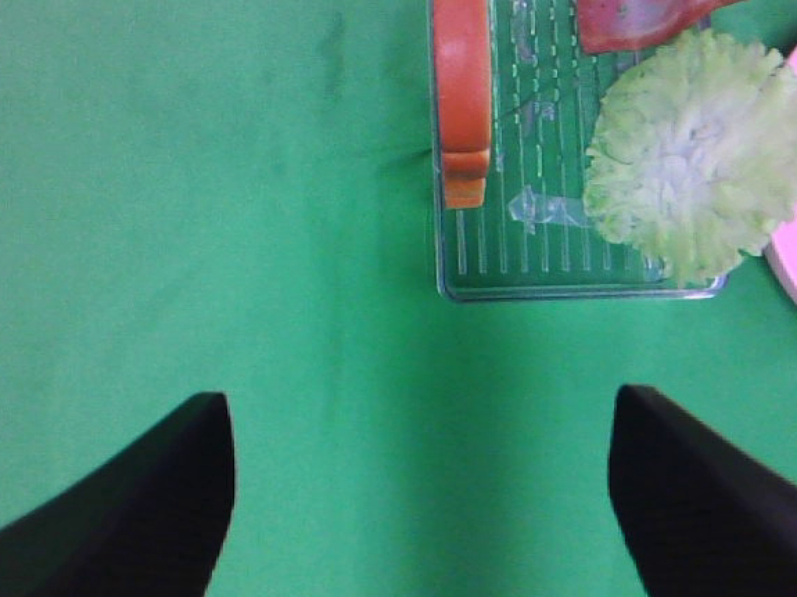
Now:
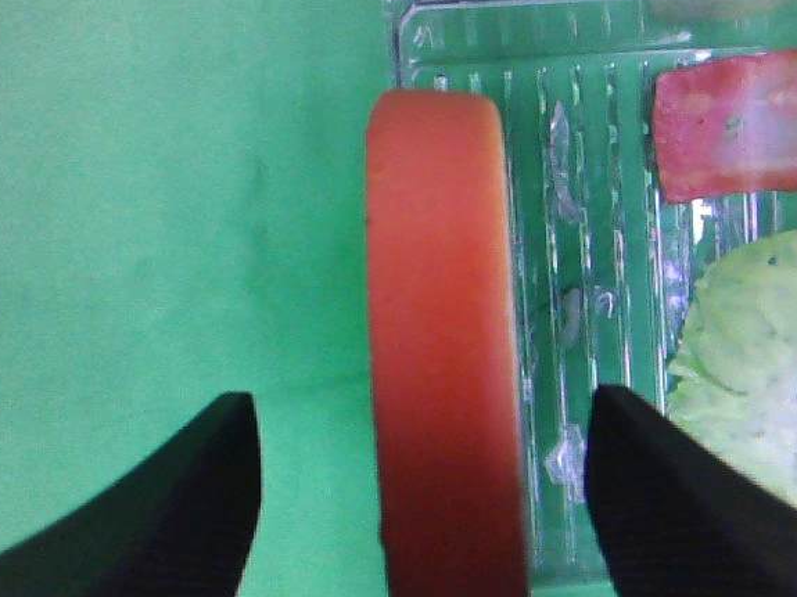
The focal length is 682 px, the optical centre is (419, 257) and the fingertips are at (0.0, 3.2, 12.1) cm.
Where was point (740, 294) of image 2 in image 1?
[626, 101]
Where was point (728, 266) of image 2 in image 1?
[619, 86]
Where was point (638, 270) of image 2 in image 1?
[567, 95]
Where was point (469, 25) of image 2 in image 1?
out of view
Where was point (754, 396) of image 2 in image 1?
[636, 164]
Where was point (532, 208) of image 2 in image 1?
[504, 54]
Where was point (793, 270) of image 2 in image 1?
[652, 77]
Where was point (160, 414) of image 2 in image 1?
[272, 167]
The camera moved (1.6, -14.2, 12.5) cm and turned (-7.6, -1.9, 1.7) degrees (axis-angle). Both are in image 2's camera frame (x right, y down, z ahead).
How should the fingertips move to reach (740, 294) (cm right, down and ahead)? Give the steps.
In image 1: (626, 101)
Lens distortion: small
Without the rotation = (626, 101) rotated by (7.6, 1.9, -1.7) degrees = (654, -7)
Disparity in y = -7 - 294 = -301 px
Pixels from centre = -7 - 257 = -264 px
Depth = (focal length * move down - pixels from centre * move ahead) / disparity = (682 * (-14.2) - (-264) * 12.5) / (-301) = (-9684.4 - (-3300)) / (-301) = -6384.4 / (-301) = 21.2 cm
Right of the camera = (x - centre x) * depth / focal length = (740 - 419) * 21.2 / 682 = 10.0 cm
Down from the camera = (y - centre y) * depth / focal length = (294 - 257) * 21.2 / 682 = 1.2 cm
From the fingertips = (right, down, depth) - fingertips = (10.0, 1.2, 21.2) - (0.0, 3.2, 12.1) = (10.0, -2.0, 9.1) cm
If I closed now, would that point be between the fingertips? no
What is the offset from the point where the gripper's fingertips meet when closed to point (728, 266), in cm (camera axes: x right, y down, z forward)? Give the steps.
In image 1: (619, 86)
Lens distortion: small
Without the rotation = (619, 86) rotated by (7.6, 1.9, -1.7) degrees = (647, -23)
Disparity in y = -23 - 266 = -289 px
Pixels from centre = -23 - 257 = -280 px
Depth = (focal length * move down - pixels from centre * move ahead) / disparity = (682 * (-14.2) - (-280) * 12.5) / (-289) = (-9684.4 - (-3500)) / (-289) = -6184.4 / (-289) = 21.4 cm
Right of the camera = (x - centre x) * depth / focal length = (728 - 419) * 21.4 / 682 = 9.7 cm
Down from the camera = (y - centre y) * depth / focal length = (266 - 257) * 21.4 / 682 = 0.3 cm
From the fingertips = (right, down, depth) - fingertips = (9.7, 0.3, 21.4) - (0.0, 3.2, 12.1) = (9.7, -2.9, 9.3) cm
If I closed now, would that point be between the fingertips? no
